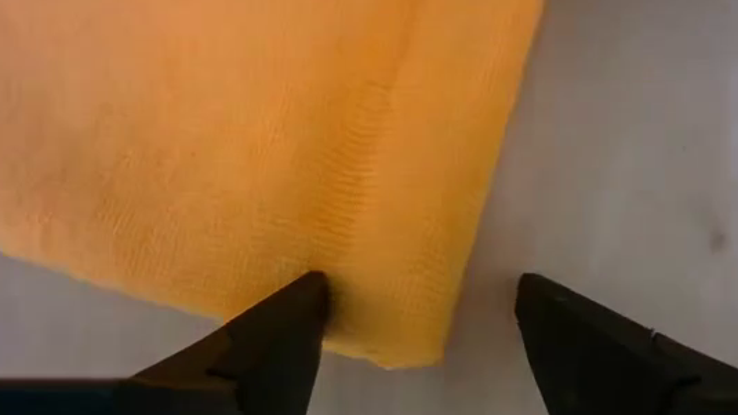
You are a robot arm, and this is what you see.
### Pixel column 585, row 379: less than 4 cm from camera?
no

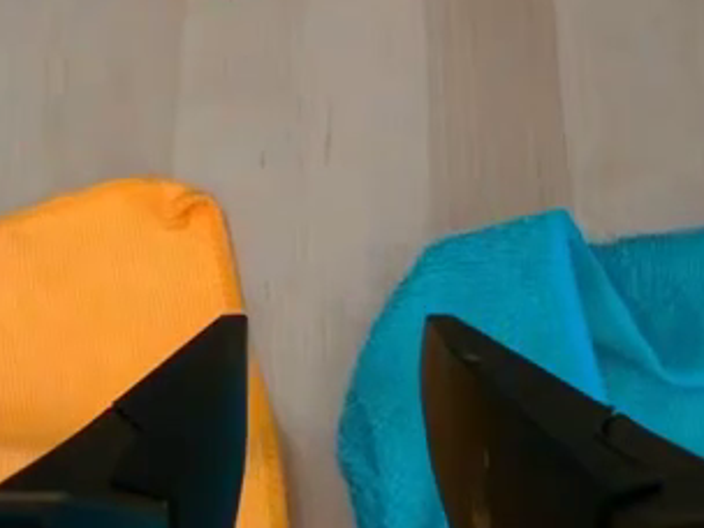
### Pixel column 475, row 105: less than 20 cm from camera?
no

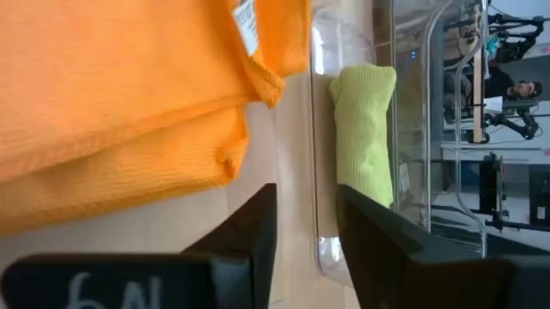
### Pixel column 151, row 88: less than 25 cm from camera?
yes

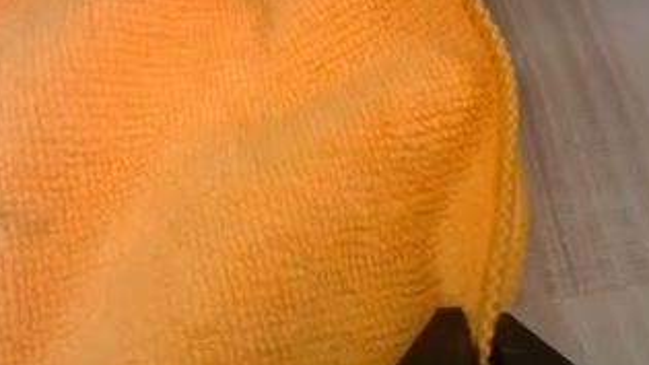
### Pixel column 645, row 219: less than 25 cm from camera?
yes

